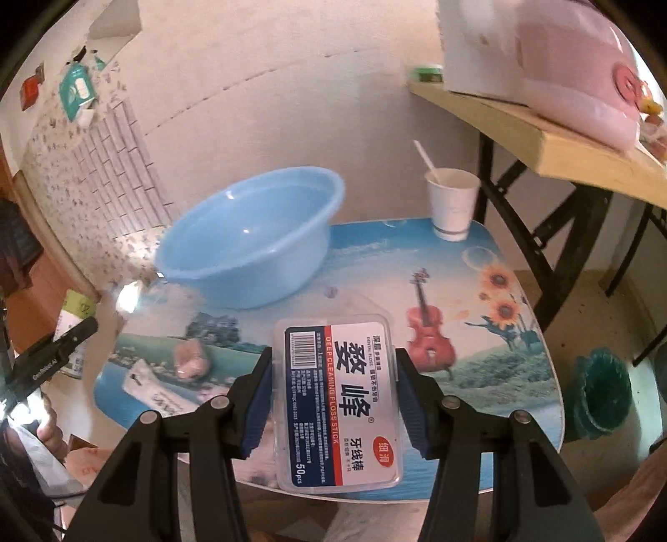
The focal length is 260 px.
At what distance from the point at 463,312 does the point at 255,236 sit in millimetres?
323

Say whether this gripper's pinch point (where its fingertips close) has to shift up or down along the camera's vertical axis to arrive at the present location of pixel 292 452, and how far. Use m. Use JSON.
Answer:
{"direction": "down", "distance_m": 0.027}

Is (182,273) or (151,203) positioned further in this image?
(151,203)

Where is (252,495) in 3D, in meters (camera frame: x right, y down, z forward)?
(-0.066, 0.169, 0.146)

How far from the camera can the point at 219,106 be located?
560 mm

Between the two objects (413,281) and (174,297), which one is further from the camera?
(174,297)

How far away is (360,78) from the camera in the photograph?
1.617 ft

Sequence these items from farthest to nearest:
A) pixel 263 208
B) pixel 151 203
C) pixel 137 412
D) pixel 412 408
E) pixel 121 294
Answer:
pixel 121 294
pixel 151 203
pixel 263 208
pixel 137 412
pixel 412 408

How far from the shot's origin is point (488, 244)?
30.3 cm

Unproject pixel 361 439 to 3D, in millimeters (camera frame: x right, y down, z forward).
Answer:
(10, 59, 85)

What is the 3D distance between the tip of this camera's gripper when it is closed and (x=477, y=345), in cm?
15.5

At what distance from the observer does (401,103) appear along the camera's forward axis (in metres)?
0.529

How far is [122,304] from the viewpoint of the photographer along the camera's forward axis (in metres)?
0.994

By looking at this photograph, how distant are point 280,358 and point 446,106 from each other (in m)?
0.367

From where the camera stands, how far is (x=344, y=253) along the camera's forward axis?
0.342 metres

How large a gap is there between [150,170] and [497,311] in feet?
3.627

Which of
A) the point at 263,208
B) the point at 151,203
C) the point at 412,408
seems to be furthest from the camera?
the point at 151,203

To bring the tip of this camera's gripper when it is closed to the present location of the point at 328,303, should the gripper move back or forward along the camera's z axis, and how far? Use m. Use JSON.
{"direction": "forward", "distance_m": 0.154}

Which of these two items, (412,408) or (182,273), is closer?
(412,408)

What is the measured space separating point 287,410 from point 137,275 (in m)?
1.608

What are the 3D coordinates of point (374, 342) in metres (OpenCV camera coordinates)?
(0.017, 0.024, 0.105)

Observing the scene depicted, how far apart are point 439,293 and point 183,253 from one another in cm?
31.8

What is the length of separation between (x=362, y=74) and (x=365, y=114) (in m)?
0.121

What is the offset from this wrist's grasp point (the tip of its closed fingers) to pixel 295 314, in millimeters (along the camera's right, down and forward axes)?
(-44, -6, 150)

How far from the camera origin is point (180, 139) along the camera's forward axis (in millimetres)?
635

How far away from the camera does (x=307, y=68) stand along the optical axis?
1.575ft

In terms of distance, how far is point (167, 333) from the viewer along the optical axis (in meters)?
0.298
